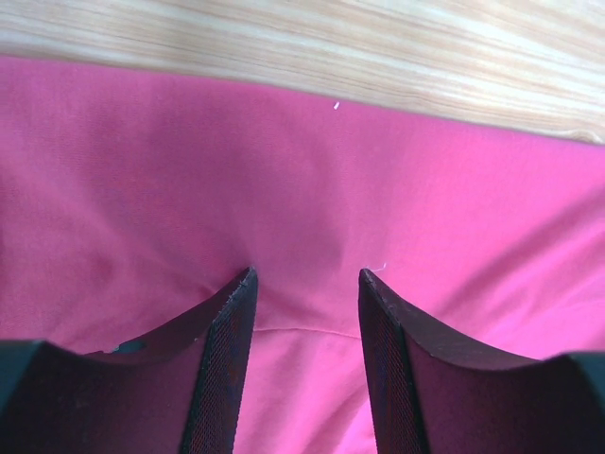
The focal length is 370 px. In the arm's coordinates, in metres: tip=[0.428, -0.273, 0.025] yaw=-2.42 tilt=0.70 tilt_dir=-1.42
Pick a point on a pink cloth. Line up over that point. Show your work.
Pink cloth: at (149, 184)
Where the gripper would land: (296, 271)
Offset right in the image ≈ -0.054 m
Offset up in the image ≈ 0.041 m
Image right, in the arm's axes = (cos(yaw), sin(yaw)) = (cos(-2.42), sin(-2.42)) = (-0.751, -0.661)
Image up, in the arm's axes = (-sin(yaw), cos(yaw)) = (0.661, -0.751)
Move = offset right × image right + offset up × image up = -0.054 × (-0.751, -0.661) + 0.041 × (0.661, -0.751) = (0.068, 0.005) m
Target = tip + move = (0.428, -0.273) + (0.068, 0.005) = (0.496, -0.268) m
Length of the move = √(0.068² + 0.005²) = 0.068 m
Lined up before the move (within 0.02 m)? 0.068 ≥ 0.02, so no
